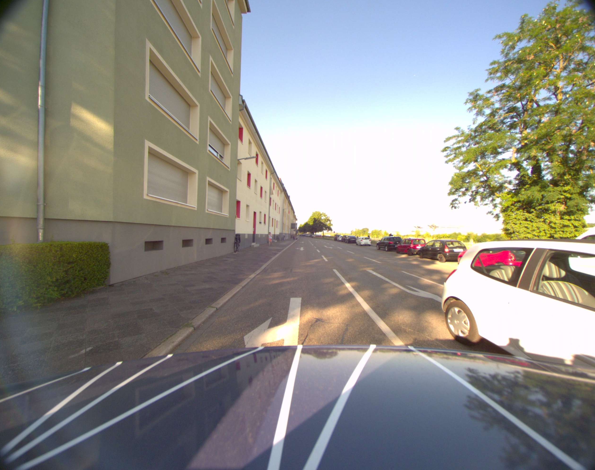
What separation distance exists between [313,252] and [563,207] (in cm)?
1643

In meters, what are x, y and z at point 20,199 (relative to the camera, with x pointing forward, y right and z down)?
(4.54, -5.72, -0.73)

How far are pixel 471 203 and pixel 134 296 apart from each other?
23.9 metres

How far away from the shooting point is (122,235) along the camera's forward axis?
580cm

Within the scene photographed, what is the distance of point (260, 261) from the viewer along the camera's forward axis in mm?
12291

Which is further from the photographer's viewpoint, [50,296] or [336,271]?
[336,271]

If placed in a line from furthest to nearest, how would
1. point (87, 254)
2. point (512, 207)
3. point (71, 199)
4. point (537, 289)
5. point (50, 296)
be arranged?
point (512, 207) > point (71, 199) > point (87, 254) > point (50, 296) > point (537, 289)

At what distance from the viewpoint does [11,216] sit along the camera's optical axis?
14.7 feet

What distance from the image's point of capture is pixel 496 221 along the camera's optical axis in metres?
18.5

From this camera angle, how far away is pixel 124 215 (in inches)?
227

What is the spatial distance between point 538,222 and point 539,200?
1.89m

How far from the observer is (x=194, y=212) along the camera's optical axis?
9382mm

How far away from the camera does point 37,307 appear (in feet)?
12.5

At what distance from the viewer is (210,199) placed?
38.6ft

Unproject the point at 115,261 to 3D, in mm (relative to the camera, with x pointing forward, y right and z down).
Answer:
(5608, -4675, 688)

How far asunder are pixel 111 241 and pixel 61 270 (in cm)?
146

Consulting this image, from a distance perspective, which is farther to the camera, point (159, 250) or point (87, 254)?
point (159, 250)

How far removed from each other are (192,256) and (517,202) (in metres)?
20.9

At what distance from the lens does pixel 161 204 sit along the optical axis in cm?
723

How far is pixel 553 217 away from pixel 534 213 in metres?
0.87

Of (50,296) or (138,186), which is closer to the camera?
(50,296)

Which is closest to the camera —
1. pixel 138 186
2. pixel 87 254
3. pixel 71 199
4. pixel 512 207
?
pixel 87 254

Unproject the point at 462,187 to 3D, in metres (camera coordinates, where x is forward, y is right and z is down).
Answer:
(16.53, 12.71, -3.64)
